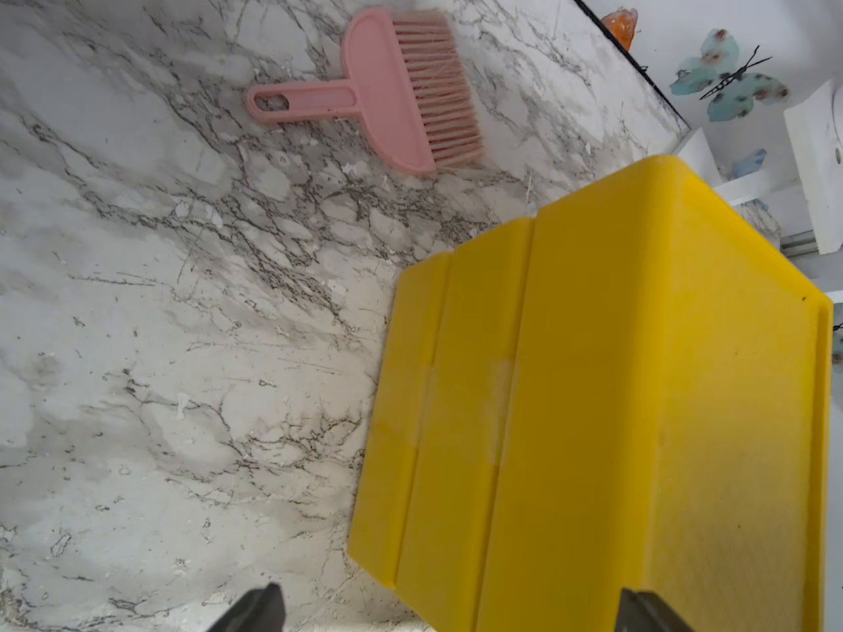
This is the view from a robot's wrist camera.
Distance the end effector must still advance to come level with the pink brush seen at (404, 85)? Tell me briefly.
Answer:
Approx. 34.3 cm.
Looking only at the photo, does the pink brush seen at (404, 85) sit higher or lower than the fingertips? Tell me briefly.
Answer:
In the photo, the pink brush seen at (404, 85) appears higher than the fingertips.
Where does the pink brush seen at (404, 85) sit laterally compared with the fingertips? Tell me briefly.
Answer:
Maybe 3.4 cm left.
